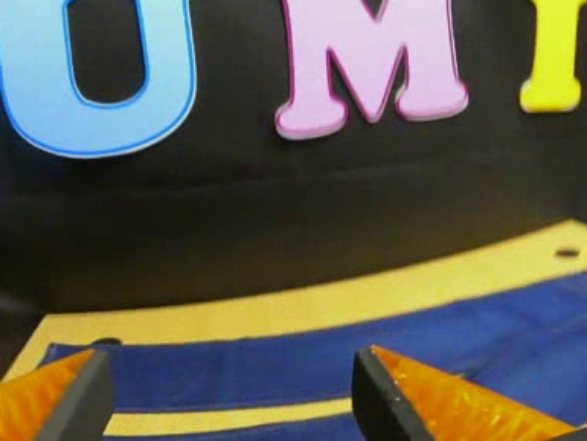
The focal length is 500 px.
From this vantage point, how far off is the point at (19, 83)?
approximately 551 mm
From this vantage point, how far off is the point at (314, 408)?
approximately 578 mm
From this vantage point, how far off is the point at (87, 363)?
approximately 140 mm
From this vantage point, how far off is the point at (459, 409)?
approximately 114 mm
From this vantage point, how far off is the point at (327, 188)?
approximately 769 mm
